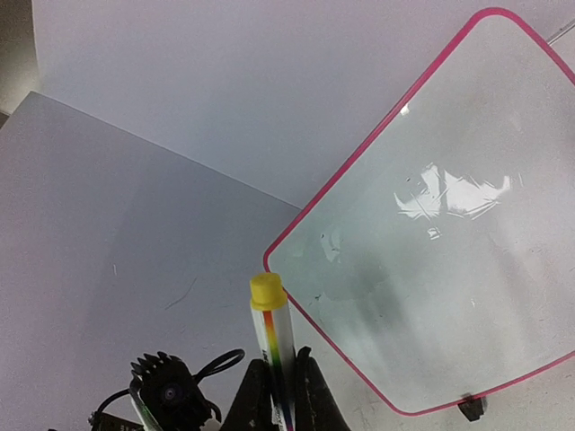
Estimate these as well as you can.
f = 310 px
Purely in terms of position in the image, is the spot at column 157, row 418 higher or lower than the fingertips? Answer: Lower
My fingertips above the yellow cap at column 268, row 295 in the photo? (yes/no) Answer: No
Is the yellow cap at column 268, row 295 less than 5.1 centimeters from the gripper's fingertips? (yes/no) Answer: Yes
